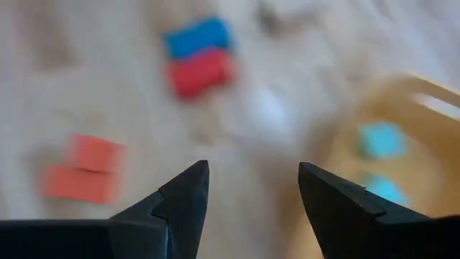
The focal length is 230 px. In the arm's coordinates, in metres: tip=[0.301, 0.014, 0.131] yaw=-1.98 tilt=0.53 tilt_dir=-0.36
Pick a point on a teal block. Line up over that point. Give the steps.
Teal block: at (382, 137)
Spot straight below the gripper: (247, 170)
Error right in the picture: about 0.122 m
Error up in the picture: about 0.030 m
Picture right, in the arm's axes = (cos(yaw), sin(yaw)) = (cos(-1.98), sin(-1.98)) = (-0.398, -0.917)
Picture up, in the arm's axes = (-sin(yaw), cos(yaw)) = (0.917, -0.398)
Move = error right * picture right + error up * picture up = 0.122 * (-0.398, -0.917) + 0.030 * (0.917, -0.398) = (-0.021, -0.124) m
New position = tip + move = (0.301, 0.014) + (-0.021, -0.124) = (0.280, -0.110) m
Length of the move = sqrt((-0.021)^2 + (-0.124)^2) = 0.126 m
Lined up already (within 0.02 m)? 0.126 >= 0.02, so no
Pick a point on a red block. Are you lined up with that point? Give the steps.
Red block: at (203, 71)
Spot straight below the gripper: (247, 170)
Error right in the picture: about -0.044 m
Error up in the picture: about 0.093 m
Picture right, in the arm's axes = (cos(yaw), sin(yaw)) = (cos(-1.98), sin(-1.98)) = (-0.398, -0.917)
Picture up, in the arm's axes = (-sin(yaw), cos(yaw)) = (0.917, -0.398)
Move = error right * picture right + error up * picture up = -0.044 * (-0.398, -0.917) + 0.093 * (0.917, -0.398) = (0.103, 0.003) m
New position = tip + move = (0.301, 0.014) + (0.103, 0.003) = (0.404, 0.017) m
Length of the move = sqrt(0.103^2 + 0.003^2) = 0.103 m
Lined up (within 0.02 m)? 0.103 >= 0.02, so no
